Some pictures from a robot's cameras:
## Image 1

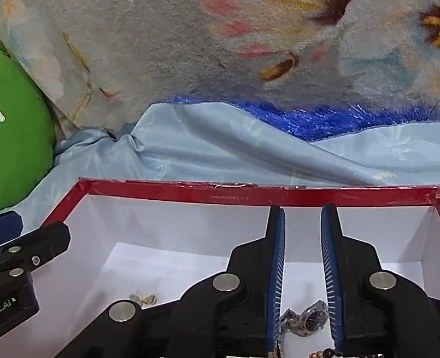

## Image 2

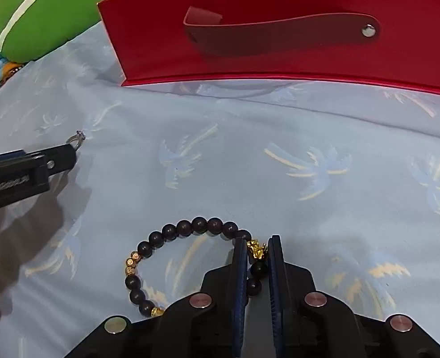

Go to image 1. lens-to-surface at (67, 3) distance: 0.374 metres
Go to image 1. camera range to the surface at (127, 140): 0.470 metres
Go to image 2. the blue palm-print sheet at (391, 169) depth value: 0.137 metres
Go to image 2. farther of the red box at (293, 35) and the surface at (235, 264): the red box at (293, 35)
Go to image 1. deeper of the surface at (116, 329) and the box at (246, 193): the box at (246, 193)
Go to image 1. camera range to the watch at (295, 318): 0.244 metres
